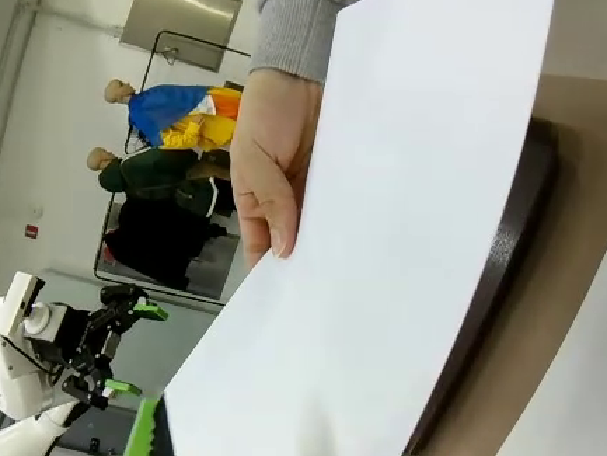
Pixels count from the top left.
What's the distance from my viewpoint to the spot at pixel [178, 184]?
Somewhere near 3.388 m.
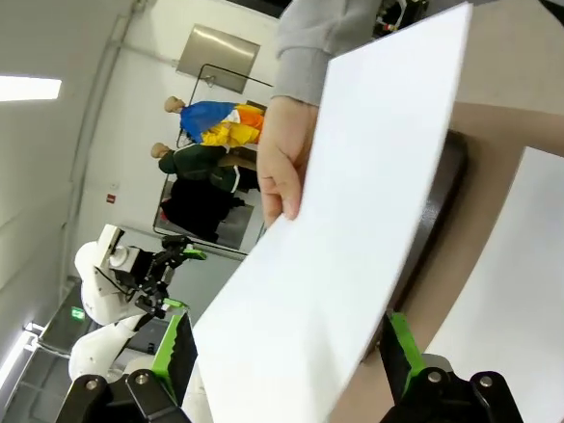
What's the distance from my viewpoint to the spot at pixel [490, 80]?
Somewhere near 1.507 m.
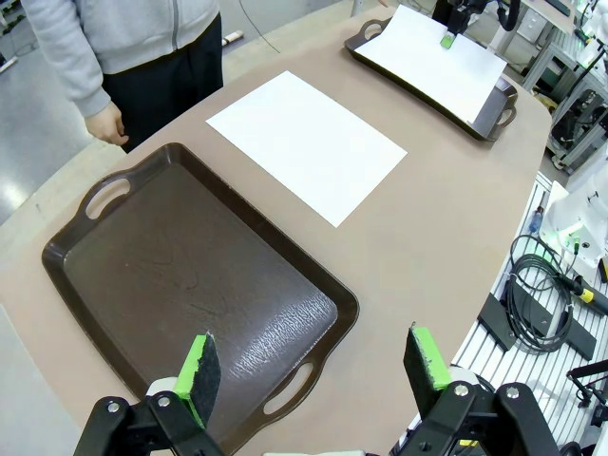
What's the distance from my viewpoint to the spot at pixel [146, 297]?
Somewhere near 0.423 m.
